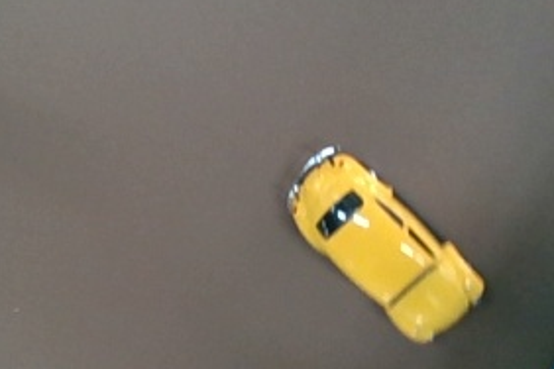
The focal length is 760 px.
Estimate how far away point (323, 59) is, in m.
0.370
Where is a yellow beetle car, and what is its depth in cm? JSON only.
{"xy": [346, 210], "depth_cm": 36.4}
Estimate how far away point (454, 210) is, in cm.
38.7
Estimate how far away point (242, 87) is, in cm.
37.8
